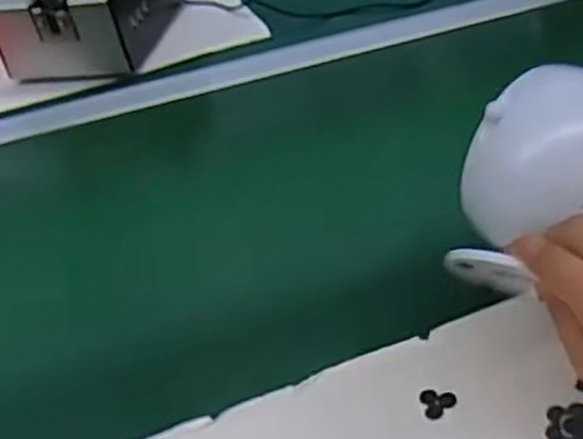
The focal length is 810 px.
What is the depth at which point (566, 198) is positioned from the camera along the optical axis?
39.5cm

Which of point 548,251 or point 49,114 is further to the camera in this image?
point 49,114

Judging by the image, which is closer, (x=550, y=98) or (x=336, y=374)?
(x=550, y=98)

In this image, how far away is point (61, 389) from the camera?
1.320 metres

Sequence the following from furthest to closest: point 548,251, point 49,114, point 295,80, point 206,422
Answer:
point 295,80 → point 49,114 → point 206,422 → point 548,251

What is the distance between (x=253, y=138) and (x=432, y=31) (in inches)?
20.41

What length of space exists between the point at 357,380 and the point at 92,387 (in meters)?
0.976

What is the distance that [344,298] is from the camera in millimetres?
1314

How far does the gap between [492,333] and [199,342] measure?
37.17 inches

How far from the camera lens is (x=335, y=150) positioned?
127.1cm

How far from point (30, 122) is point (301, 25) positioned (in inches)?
10.95

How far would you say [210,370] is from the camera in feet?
4.429

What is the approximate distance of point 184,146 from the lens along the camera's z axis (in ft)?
4.175

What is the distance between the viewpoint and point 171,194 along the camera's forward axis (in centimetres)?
129.7

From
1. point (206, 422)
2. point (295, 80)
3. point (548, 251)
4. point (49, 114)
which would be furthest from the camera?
point (295, 80)

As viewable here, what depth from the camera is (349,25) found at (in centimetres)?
82.7

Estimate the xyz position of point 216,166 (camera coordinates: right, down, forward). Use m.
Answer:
(-0.114, -0.083, 1.285)

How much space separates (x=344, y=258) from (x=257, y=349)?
0.203 meters

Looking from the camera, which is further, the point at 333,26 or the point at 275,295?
the point at 275,295

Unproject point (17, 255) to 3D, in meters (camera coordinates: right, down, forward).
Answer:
(-0.403, 0.051, 1.276)

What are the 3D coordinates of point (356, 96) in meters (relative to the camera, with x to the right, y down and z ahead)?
(0.101, -0.191, 1.247)

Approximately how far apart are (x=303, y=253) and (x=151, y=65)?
557mm

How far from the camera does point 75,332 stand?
4.322ft
